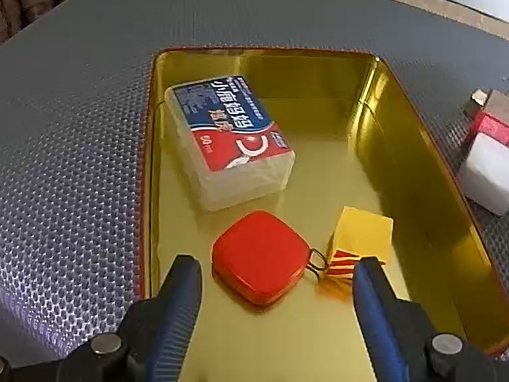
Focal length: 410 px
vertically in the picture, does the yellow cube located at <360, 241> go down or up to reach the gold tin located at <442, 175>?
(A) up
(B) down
A
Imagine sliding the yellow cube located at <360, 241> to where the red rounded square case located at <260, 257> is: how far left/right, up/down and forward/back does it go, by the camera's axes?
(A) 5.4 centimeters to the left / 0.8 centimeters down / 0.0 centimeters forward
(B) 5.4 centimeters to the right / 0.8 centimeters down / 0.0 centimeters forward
A
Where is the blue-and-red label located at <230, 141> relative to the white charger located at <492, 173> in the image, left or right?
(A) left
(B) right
A
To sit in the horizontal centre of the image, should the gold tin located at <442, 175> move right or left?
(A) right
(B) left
B
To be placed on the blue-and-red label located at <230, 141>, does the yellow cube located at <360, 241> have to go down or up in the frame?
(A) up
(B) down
A
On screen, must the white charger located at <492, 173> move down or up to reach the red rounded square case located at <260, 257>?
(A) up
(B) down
B
